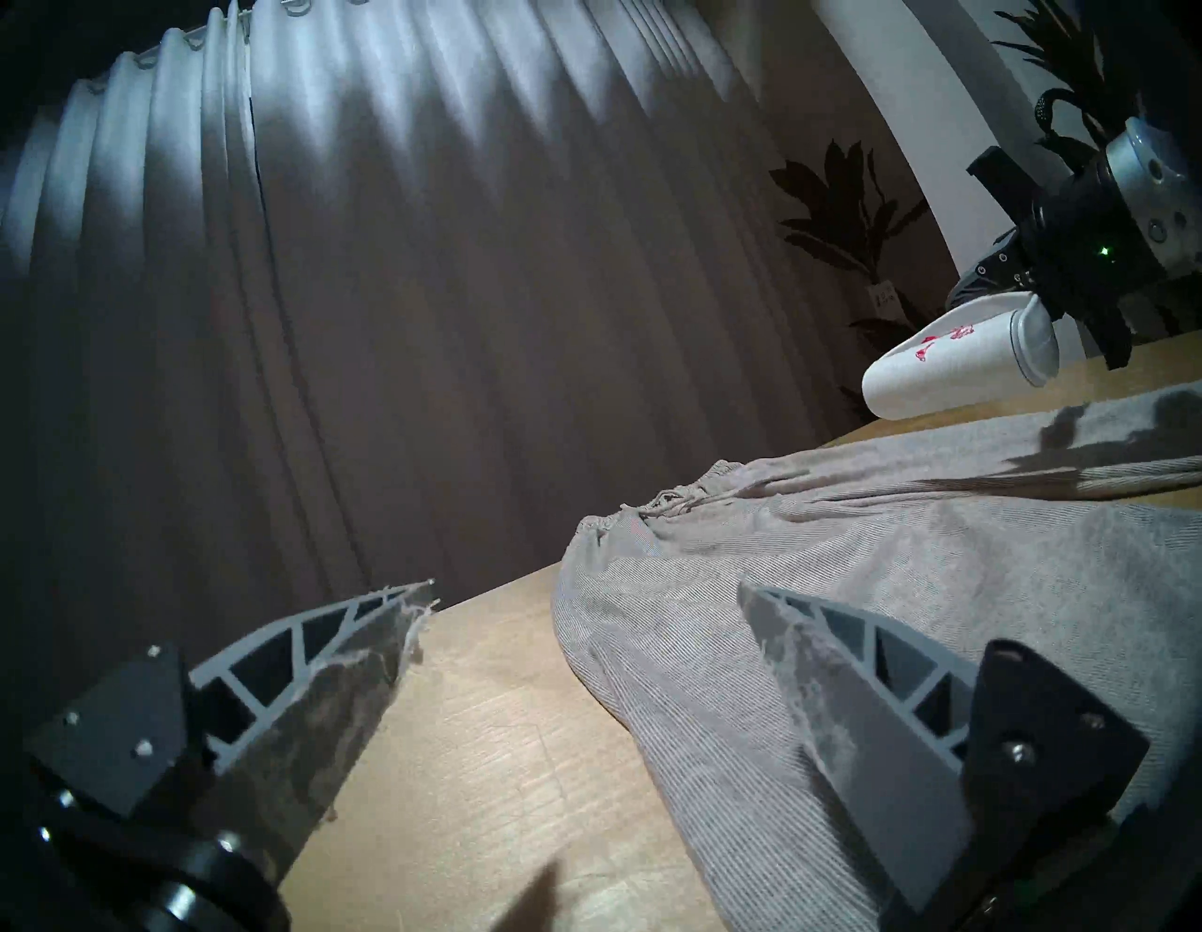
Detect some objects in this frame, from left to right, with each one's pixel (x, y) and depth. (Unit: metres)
1. gray curtain: [317, 302]; 1.067 m
2. gray striped cloth: [968, 536]; 0.207 m

